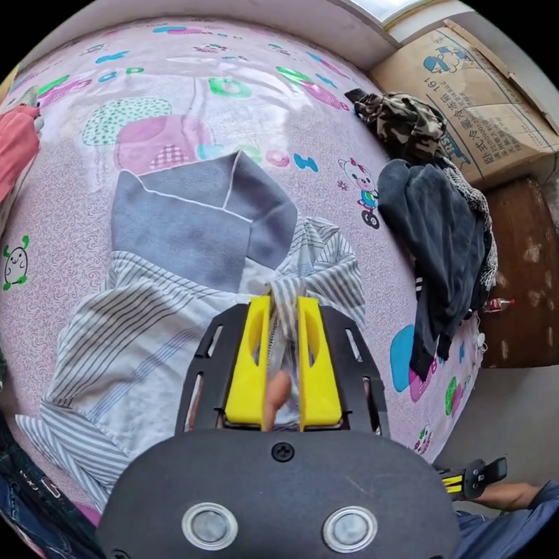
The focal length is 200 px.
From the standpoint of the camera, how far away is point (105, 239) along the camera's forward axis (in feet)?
0.547

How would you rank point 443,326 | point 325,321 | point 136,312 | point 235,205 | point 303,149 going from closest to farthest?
point 325,321
point 136,312
point 235,205
point 303,149
point 443,326

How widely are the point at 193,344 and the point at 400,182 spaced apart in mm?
515

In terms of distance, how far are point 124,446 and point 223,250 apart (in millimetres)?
255

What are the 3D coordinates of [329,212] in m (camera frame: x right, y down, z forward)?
(0.083, -0.115, 0.322)

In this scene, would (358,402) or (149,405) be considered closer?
(358,402)

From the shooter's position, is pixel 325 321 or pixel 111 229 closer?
pixel 325 321

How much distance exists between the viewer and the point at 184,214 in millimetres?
214

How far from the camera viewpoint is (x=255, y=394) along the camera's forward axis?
65 millimetres

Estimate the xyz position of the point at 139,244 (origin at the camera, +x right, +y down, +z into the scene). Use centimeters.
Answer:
(-14.9, -4.1, 18.1)

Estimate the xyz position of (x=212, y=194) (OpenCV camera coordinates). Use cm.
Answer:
(-8.5, -11.0, 23.5)

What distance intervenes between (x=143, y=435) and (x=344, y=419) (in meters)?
0.218

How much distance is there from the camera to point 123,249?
0.555 feet

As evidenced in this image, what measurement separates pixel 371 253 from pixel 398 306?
0.126m

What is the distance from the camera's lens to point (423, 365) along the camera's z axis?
0.383 m

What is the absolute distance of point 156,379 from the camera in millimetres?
161

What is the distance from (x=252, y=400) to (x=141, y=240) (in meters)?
0.205

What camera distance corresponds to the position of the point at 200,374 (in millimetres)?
72

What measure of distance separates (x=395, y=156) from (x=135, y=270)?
74.5 centimetres

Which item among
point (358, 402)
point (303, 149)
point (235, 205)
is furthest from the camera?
point (303, 149)

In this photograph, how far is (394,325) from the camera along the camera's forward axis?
346 millimetres

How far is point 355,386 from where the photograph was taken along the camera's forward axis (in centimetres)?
6.7

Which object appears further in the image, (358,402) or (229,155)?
(229,155)
